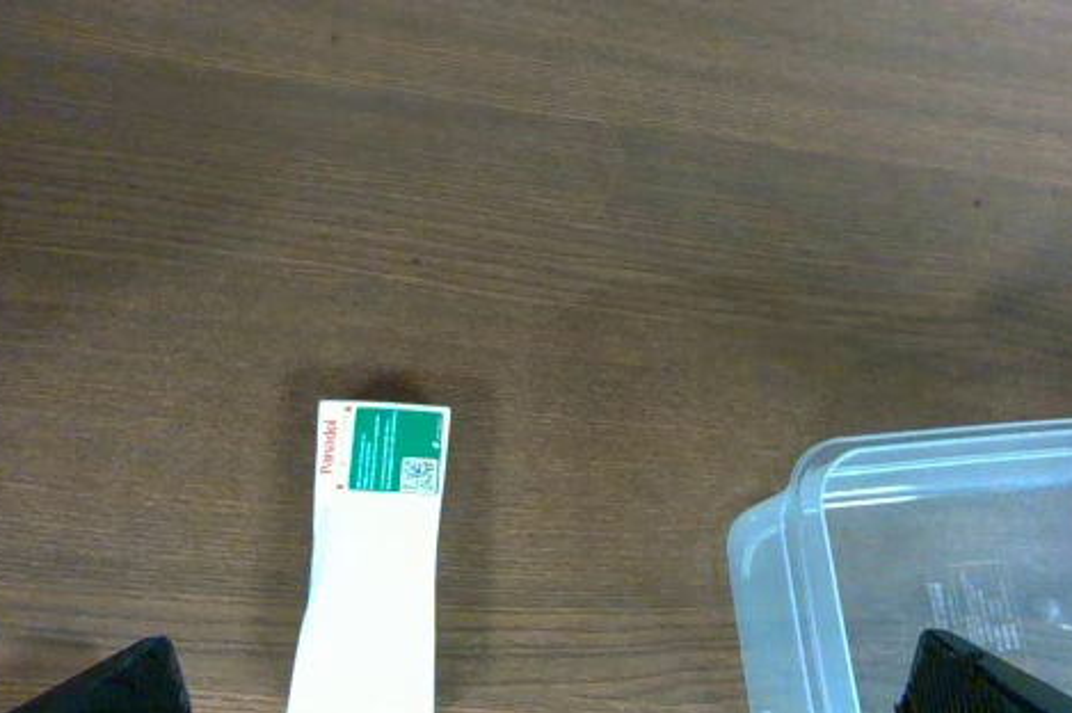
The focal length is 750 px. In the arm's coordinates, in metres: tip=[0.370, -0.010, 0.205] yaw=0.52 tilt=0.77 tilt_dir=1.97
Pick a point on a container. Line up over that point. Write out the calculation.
Container: pixel (1032, 535)
Where the gripper would land: (486, 654)
Gap right in the picture ~ 0.252 m
Gap up in the picture ~ 0.054 m
Picture right, in the arm's axes = (cos(yaw), sin(yaw)) = (cos(0.52), sin(0.52)) = (0.868, 0.497)
Picture up, in the arm's axes = (-sin(yaw), cos(yaw)) = (-0.497, 0.868)
Move = gap right * picture right + gap up * picture up = 0.252 * (0.868, 0.497) + 0.054 * (-0.497, 0.868) = (0.192, 0.172) m
Goal = tip + move = (0.370, -0.010) + (0.192, 0.172) = (0.562, 0.162) m
Length of the move = sqrt(0.192**2 + 0.172**2) = 0.258 m
Lined up before the move (within 0.02 m)? 0.258 >= 0.02, so no
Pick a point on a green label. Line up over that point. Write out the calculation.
Green label: pixel (396, 433)
Where the gripper would land: (486, 654)
Gap right in the picture ~ -0.038 m
Gap up in the picture ~ 0.082 m
Picture right, in the arm's axes = (cos(yaw), sin(yaw)) = (cos(0.52), sin(0.52)) = (0.868, 0.497)
Picture up, in the arm's axes = (-sin(yaw), cos(yaw)) = (-0.497, 0.868)
Move = gap right * picture right + gap up * picture up = -0.038 * (0.868, 0.497) + 0.082 * (-0.497, 0.868) = (-0.074, 0.052) m
Goal = tip + move = (0.370, -0.010) + (-0.074, 0.052) = (0.296, 0.042) m
Length of the move = sqrt((-0.074)**2 + 0.052**2) = 0.090 m
Lined up before the move (within 0.02 m)? 0.090 >= 0.02, so no
